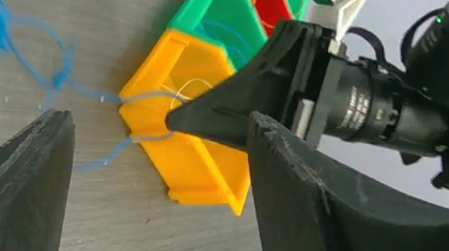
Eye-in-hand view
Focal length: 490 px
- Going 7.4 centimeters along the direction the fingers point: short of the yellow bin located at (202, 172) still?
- yes
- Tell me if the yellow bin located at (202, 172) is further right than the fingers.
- yes
